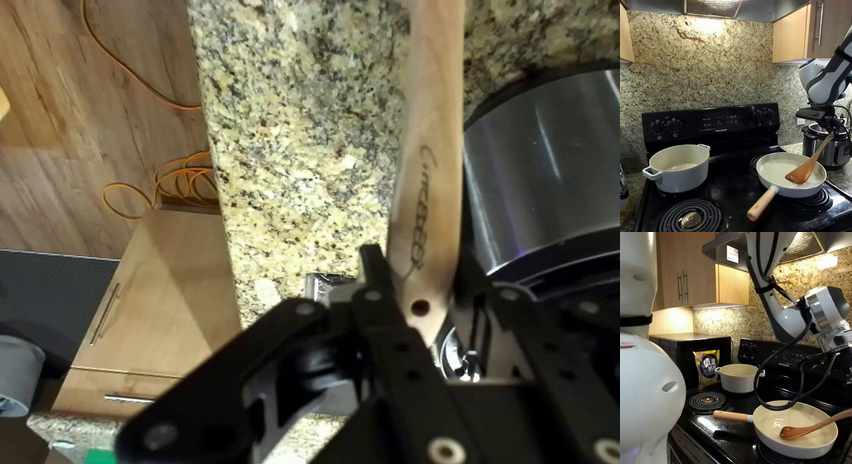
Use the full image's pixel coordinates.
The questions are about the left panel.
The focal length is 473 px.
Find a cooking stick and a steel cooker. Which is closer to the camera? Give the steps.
Cooking stick: at (432, 161), depth ~ 14.7 cm
Steel cooker: at (569, 161), depth ~ 27.9 cm
Depths: 14.7 < 27.9
Closer: cooking stick
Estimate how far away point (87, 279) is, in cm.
224.3
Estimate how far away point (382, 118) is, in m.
0.41
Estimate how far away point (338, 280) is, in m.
0.61
